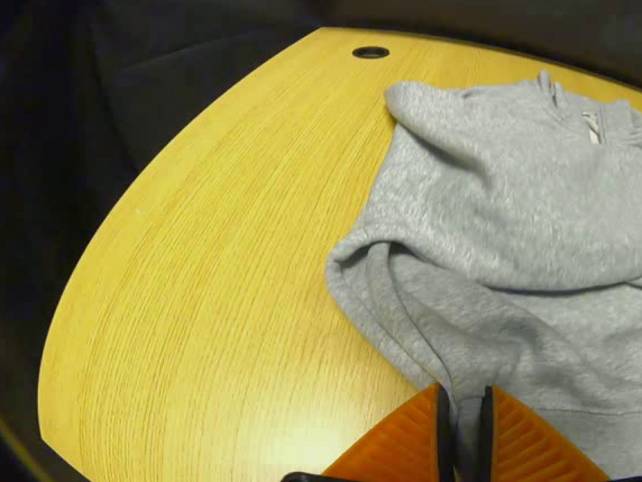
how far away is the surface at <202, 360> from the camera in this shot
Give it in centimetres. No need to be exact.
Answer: Maybe 22 cm.
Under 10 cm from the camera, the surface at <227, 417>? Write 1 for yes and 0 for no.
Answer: 0
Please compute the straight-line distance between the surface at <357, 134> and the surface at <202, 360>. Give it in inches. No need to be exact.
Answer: About 10 in apart.
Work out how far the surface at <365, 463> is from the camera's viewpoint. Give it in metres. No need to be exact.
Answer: 0.09 m from the camera.
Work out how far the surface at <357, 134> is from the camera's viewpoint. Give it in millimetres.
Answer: 336 mm, roughly.
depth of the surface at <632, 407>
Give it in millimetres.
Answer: 126 mm, roughly.
